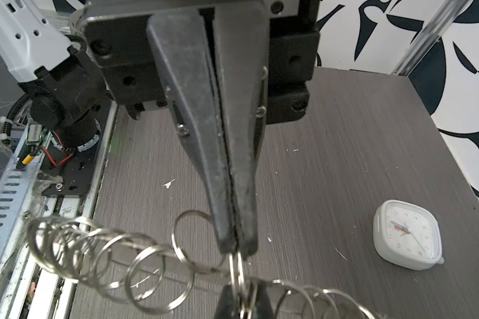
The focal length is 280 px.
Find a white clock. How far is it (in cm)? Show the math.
Position in the image: (407, 244)
Endpoints: (374, 239), (438, 230)
Apparent span = √((438 − 374)² + (239 − 230)²) = 65 px
Physical span ≈ 10.4 cm
Depth = focal length × physical span / apparent span = 280 × 10.4 / 65 = 44.8 cm
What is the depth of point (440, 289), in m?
0.445
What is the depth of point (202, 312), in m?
0.362
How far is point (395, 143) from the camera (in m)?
0.615
